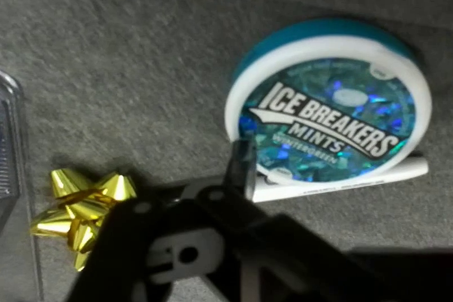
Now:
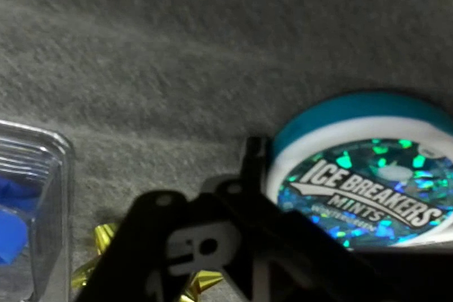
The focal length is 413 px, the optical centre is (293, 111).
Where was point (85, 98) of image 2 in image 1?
[25, 25]
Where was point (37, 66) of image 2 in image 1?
out of view
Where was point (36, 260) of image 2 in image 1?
out of view
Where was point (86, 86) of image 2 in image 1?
[23, 13]
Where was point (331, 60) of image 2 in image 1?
out of view
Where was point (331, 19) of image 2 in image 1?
out of view
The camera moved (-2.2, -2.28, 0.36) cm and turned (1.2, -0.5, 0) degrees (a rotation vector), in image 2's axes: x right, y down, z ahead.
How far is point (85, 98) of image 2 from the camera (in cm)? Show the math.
Same point in image 1: (25, 25)
Lens distortion: small
Without the rotation = (25, 25) rotated by (-1.2, 0.5, 0) degrees = (31, 34)
Disparity in y = 34 - 98 = -64 px
Pixels from centre = 34 - 111 = -77 px
Depth = (focal length * move down - pixels from centre * move ahead) / disparity = (413 * (-2.28) - (-77) * 0.36) / (-64) = (-941.64 - (-27.72)) / (-64) = -913.92 / (-64) = 14.3 cm
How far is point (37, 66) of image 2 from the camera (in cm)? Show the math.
Same point in image 1: out of view, so can't triangulate
Depth by eye ≈ 13.7 cm
